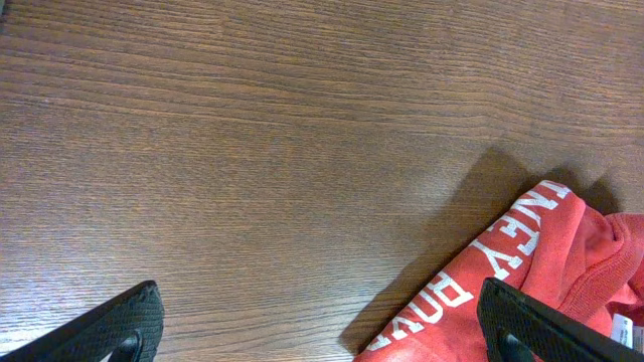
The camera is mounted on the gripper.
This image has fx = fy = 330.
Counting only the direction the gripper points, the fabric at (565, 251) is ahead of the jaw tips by 4.4 inches.
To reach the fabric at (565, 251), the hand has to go right.
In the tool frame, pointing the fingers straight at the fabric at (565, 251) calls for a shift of 6.7 inches right and 2.8 inches down.
